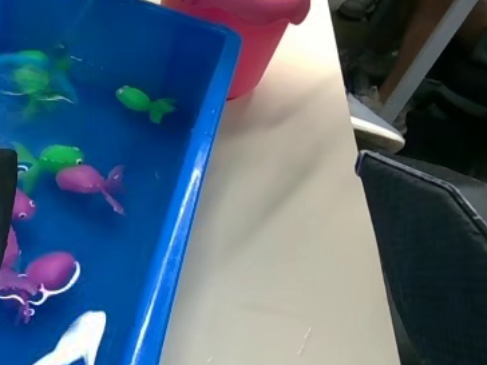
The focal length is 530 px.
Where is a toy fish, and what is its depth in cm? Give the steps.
Pixel: (134, 99)
Endpoints: (117, 97), (168, 112)
Span in pixels = sqrt((168 - 117)**2 + (112 - 97)**2) = 53 px
Real span ~ 3.6 cm
Distance = focal length * real span / span in pixels = 530 * 3.6 / 53 = 36.0 cm
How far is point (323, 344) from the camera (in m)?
0.271
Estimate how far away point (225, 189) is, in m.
0.339
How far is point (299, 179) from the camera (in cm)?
37.2
